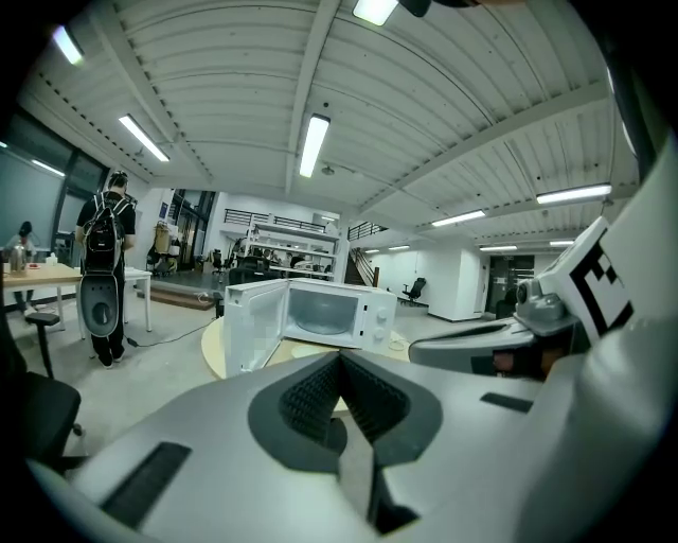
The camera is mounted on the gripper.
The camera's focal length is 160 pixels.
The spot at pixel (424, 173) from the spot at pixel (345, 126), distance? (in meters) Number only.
1.397

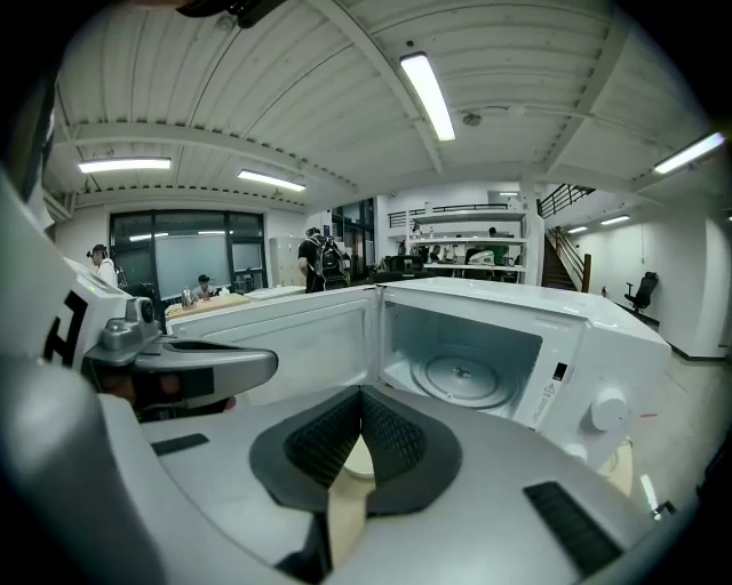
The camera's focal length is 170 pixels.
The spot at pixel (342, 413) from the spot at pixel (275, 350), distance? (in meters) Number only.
0.203

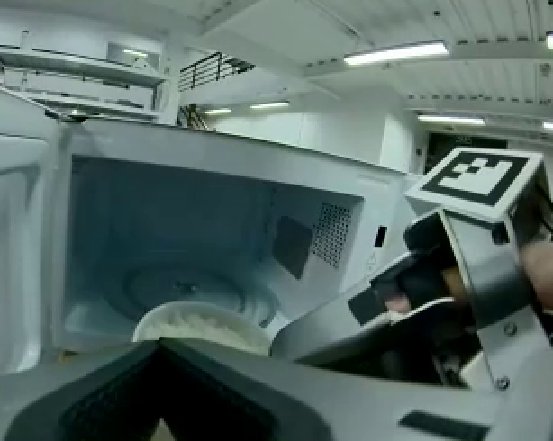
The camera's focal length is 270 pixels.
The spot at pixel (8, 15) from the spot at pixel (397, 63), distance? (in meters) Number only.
6.488

